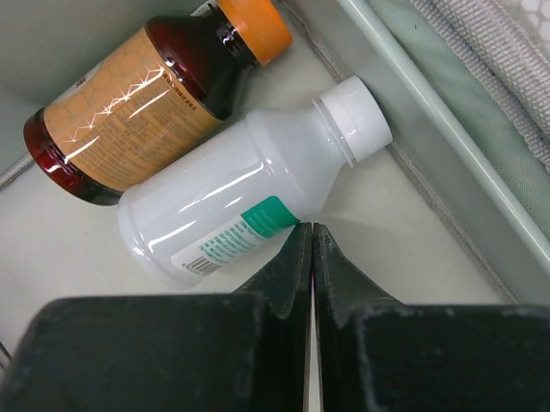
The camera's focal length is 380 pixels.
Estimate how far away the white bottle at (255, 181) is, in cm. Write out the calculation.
Physical size ~ 9.7 cm
Edges: (136, 257), (376, 105)
Size in pixels = sqrt((376 - 136)**2 + (257 - 105)**2) = 284 px
Distance from the camera = focal length * physical size / size in pixels = 380 * 9.7 / 284 = 13.0 cm
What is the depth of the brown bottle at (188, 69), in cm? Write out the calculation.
Physical size ~ 9.7 cm
Edges: (53, 179), (271, 2)
Size in pixels = sqrt((271 - 53)**2 + (179 - 2)**2) = 281 px
Distance from the camera = focal length * physical size / size in pixels = 380 * 9.7 / 281 = 13.1 cm
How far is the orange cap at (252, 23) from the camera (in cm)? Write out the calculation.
Physical size ~ 1.5 cm
Edges: (239, 33), (274, 8)
Size in pixels = sqrt((274 - 239)**2 + (33 - 8)**2) = 43 px
Distance from the camera = focal length * physical size / size in pixels = 380 * 1.5 / 43 = 13.3 cm
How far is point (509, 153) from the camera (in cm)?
8.9
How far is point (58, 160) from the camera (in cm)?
12.9
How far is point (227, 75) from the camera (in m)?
0.133
